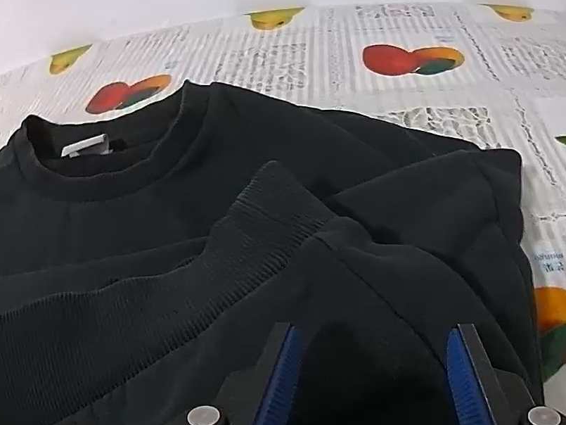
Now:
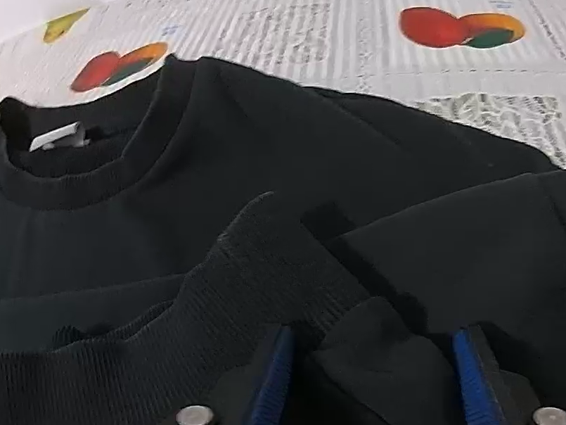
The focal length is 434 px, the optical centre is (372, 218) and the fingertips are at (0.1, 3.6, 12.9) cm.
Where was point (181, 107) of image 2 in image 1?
[200, 118]
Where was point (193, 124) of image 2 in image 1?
[209, 132]
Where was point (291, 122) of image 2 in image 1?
[286, 130]
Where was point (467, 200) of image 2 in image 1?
[413, 171]
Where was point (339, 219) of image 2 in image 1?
[328, 187]
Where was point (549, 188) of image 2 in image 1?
[476, 158]
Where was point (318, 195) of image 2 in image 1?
[311, 173]
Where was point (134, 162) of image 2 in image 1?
[161, 161]
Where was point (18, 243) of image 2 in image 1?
[54, 228]
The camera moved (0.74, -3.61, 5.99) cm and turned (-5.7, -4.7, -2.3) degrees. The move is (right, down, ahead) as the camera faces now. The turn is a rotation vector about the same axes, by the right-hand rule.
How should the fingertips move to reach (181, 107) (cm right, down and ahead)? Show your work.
In image 1: (200, 118)
Lens distortion: significant, but it mostly cancels in the depth
Corrected for the turn = (200, 118) rotated by (5.7, 4.7, 2.3) degrees = (241, 69)
Parallax in x = 241 − 181 = 60 px
Pixels from centre = 241 − 372 = -131 px
Depth = (focal length × move right − pixels from centre × move ahead) / parallax = (434 × 0.74 − (-131) × 5.99) / 60 = (321.16 − (-784.69)) / 60 = 1105.85 / 60 = 18.4 cm
Right of the camera ≈ -9.0 cm
Down from the camera ≈ -5.2 cm
Offset = (right, down, depth) − fingertips = (-9.0, -5.2, 18.4) − (0.1, 3.6, 12.9) = (-9.1, -8.8, 5.5) cm
Between the fingers? no
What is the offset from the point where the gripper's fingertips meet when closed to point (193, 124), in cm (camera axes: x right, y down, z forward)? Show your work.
In image 1: (209, 132)
Lens distortion: significant, but it mostly cancels in the depth
Corrected for the turn = (209, 132) rotated by (5.7, 4.7, 2.3) degrees = (249, 83)
Parallax in x = 249 − 193 = 56 px
Pixels from centre = 249 − 372 = -123 px
Depth = (focal length × move right − pixels from centre × move ahead) / parallax = (434 × 0.74 − (-123) × 5.99) / 56 = (321.16 − (-736.77)) / 56 = 1057.93 / 56 = 18.9 cm
Right of the camera ≈ -8.5 cm
Down from the camera ≈ -4.4 cm
Offset = (right, down, depth) − fingertips = (-8.5, -4.4, 18.9) − (0.1, 3.6, 12.9) = (-8.6, -8.0, 6.0) cm
Between the fingers? no
